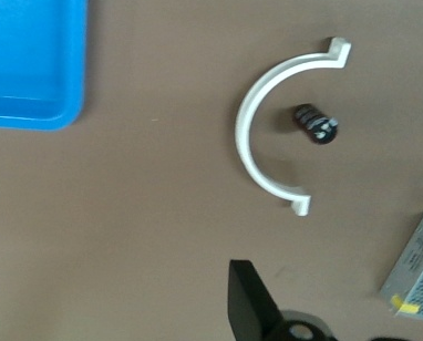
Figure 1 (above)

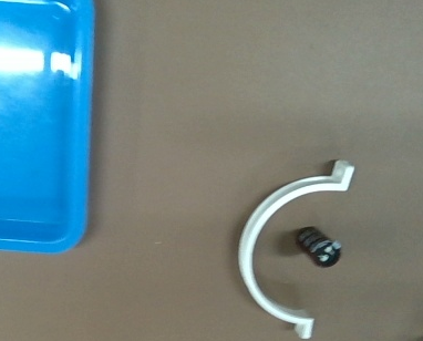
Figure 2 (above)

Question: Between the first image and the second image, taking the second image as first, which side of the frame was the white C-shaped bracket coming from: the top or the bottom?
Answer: the bottom

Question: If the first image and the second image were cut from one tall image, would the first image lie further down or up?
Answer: down

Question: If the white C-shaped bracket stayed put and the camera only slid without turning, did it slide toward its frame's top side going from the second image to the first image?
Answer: no

